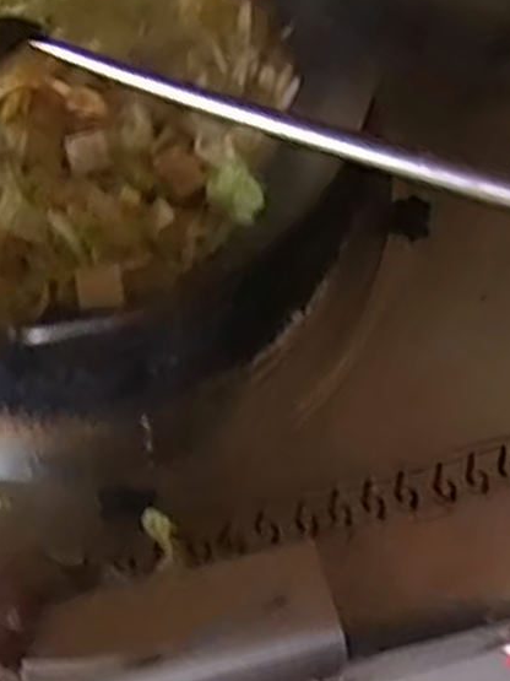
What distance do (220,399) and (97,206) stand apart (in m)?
0.156

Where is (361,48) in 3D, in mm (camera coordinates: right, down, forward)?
(79, -220, 793)

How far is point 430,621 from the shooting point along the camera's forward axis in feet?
2.055

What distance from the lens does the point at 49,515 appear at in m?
0.661

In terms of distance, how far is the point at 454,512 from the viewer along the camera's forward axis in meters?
0.662

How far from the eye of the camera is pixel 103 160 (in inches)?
26.07

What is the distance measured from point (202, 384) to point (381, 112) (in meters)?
0.297

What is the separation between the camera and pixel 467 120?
31.84 inches

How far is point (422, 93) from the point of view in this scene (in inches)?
31.65

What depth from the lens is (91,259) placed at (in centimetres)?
61.3

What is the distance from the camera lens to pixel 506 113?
0.818 meters

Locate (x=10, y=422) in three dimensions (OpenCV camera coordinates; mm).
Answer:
(-166, 56, 635)

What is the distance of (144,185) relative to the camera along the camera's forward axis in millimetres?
658

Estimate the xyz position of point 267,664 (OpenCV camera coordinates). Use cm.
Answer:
(0.8, 20.8, 59.3)
